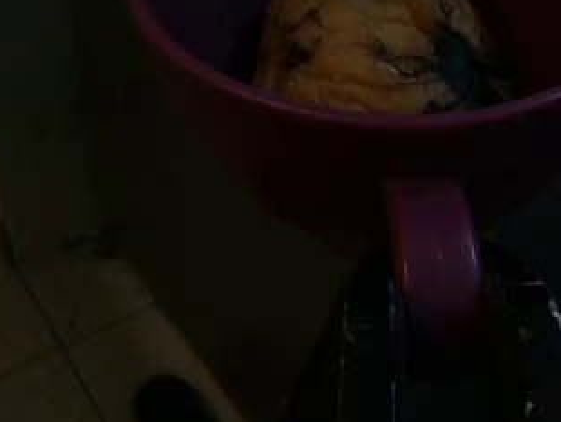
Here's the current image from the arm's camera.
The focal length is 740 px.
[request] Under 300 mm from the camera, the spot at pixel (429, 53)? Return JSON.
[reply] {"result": true}
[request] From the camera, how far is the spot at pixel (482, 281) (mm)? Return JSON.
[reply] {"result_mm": 93}
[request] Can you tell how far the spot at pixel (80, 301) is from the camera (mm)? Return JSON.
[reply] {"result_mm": 1021}
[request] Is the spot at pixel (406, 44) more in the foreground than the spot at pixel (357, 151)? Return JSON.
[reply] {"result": false}
